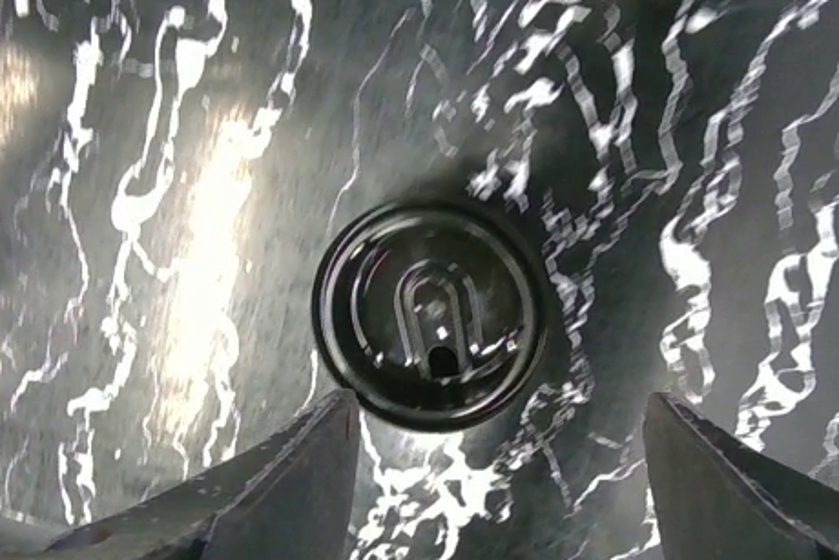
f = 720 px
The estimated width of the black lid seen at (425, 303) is 9 centimeters.
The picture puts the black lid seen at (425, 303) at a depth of 28 centimeters.
